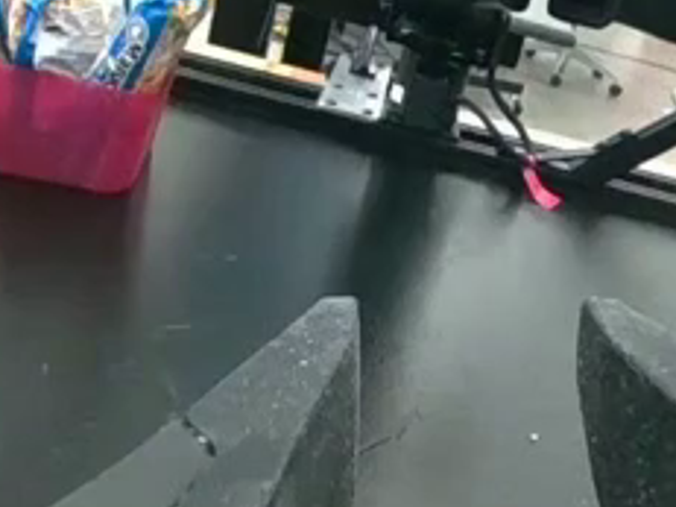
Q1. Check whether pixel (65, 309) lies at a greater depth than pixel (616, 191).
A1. Nope

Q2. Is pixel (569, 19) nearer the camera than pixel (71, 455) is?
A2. Nope

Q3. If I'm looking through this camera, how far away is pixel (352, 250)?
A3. 22.1 in

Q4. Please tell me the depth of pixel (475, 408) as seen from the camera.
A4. 17.3 in

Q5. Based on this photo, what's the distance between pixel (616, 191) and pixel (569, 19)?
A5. 8.4 in

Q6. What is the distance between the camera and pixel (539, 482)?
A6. 15.9 in

